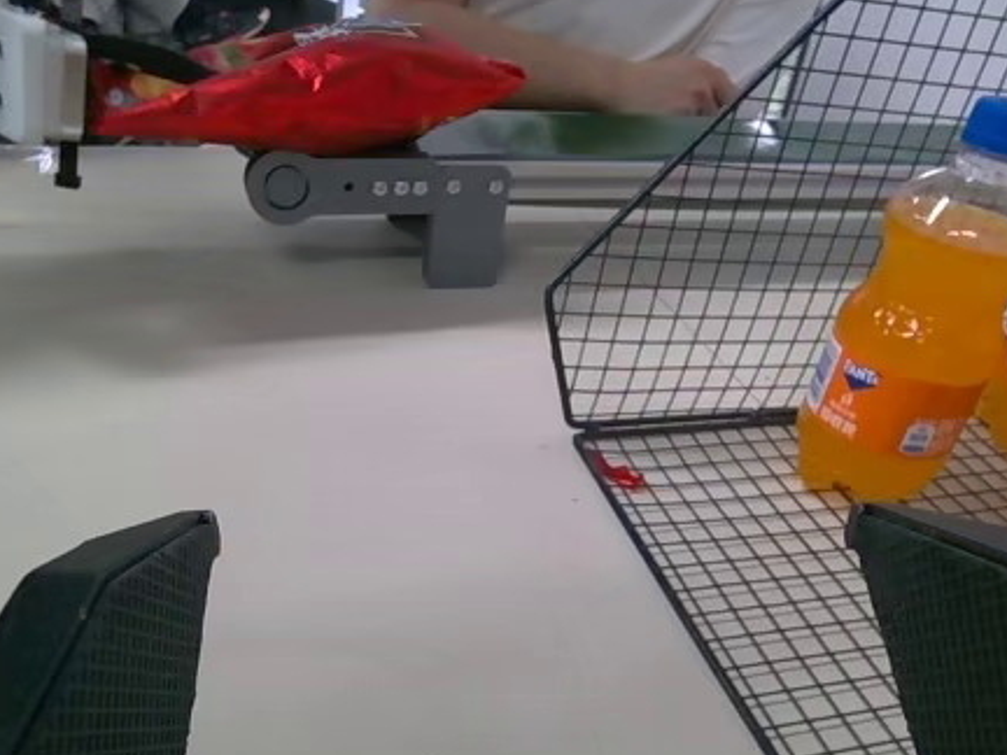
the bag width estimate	0.060 m
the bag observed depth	0.445 m
